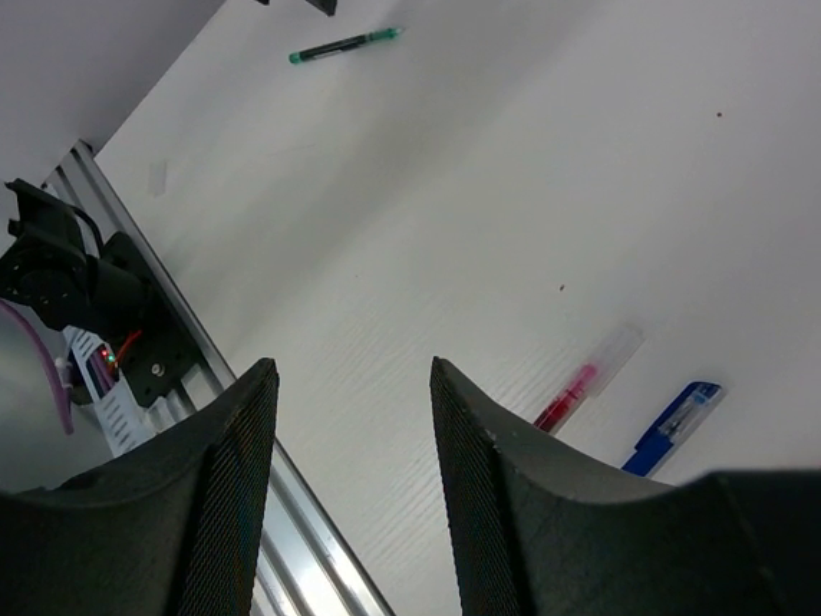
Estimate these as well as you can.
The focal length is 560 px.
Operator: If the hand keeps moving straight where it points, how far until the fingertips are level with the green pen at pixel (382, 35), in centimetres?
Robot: Approximately 41.2 cm.
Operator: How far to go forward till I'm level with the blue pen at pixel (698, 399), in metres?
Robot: The blue pen at pixel (698, 399) is 0.059 m ahead.
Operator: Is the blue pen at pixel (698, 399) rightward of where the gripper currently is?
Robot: Yep.
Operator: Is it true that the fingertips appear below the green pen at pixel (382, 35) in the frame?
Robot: Yep.
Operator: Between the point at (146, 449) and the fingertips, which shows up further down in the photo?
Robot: In the photo, the point at (146, 449) appears further down.
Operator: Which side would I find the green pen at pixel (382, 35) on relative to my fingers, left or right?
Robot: Right, I think.
